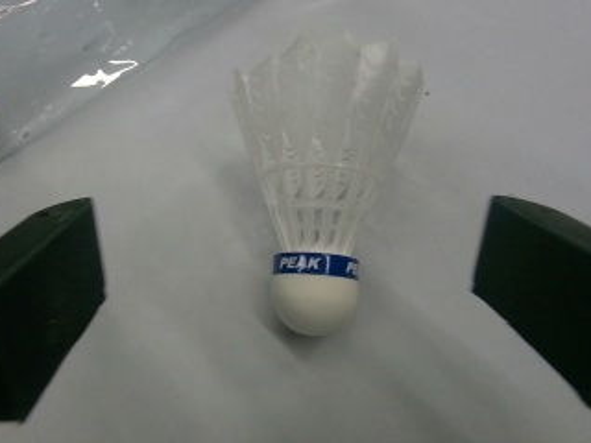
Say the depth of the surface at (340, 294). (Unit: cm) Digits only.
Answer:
11.4
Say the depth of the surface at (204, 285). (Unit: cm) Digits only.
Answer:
13.9
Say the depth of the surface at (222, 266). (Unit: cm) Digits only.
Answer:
14.2
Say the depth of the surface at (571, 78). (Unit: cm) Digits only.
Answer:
17.9
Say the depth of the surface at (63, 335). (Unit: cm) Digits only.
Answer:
7.0
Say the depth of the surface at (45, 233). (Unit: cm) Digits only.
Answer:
6.9
